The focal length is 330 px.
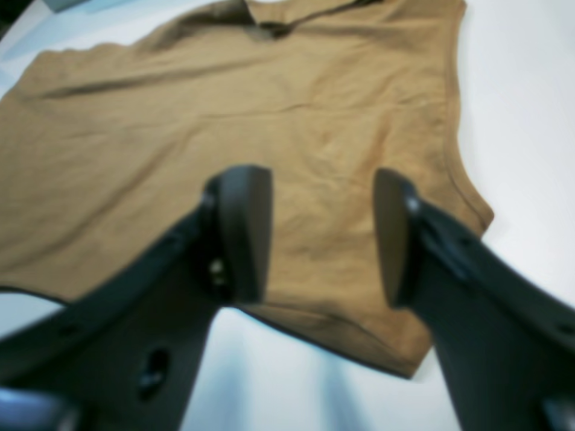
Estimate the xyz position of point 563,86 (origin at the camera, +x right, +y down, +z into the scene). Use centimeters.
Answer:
(19.0, -8.9, 20.8)

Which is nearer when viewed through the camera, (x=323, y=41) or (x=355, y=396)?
(x=355, y=396)

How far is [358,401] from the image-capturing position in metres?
0.162

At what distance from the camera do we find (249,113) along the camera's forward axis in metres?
0.304

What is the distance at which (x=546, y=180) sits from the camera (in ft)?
0.593

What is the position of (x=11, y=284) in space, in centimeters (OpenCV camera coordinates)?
(-23.2, 5.9, 30.2)

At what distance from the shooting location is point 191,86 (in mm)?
359

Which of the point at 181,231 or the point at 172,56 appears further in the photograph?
the point at 172,56

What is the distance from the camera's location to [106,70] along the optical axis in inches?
17.48

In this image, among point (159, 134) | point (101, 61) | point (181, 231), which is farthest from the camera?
point (101, 61)

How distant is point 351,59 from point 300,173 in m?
0.127

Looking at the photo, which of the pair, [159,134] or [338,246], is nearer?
[338,246]

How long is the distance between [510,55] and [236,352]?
0.290 meters

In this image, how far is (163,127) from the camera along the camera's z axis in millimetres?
337

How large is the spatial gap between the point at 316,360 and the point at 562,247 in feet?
0.476

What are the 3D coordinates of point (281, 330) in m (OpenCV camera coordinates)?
(-0.003, 0.068, 0.197)

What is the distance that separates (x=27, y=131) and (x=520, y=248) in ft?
1.752

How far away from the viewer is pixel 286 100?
0.294m

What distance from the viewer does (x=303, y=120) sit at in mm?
274

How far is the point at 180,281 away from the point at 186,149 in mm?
250

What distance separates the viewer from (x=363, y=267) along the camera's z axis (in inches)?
7.58

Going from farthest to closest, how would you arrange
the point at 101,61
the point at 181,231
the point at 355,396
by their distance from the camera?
1. the point at 101,61
2. the point at 355,396
3. the point at 181,231

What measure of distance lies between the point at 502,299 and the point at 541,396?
16 millimetres
